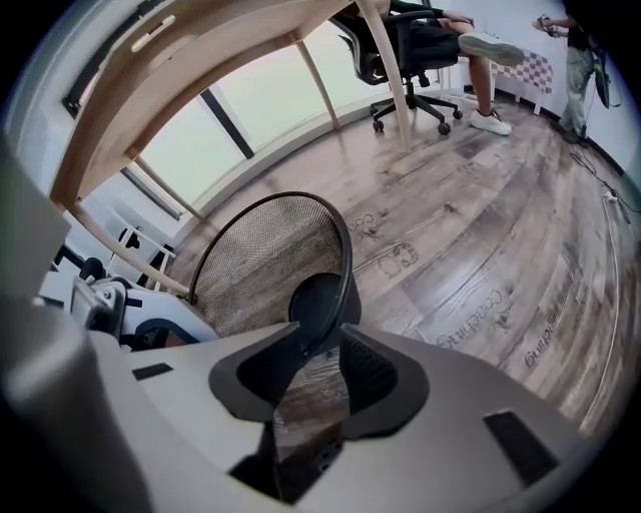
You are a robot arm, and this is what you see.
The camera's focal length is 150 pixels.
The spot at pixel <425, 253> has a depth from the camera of 0.348 metres.
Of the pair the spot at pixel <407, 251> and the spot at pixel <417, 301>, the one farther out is the spot at pixel <407, 251>.
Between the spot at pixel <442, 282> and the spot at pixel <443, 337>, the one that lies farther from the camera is the spot at pixel <442, 282>.
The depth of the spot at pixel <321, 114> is 1.084 metres.
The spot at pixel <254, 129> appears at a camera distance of 0.984 metres.
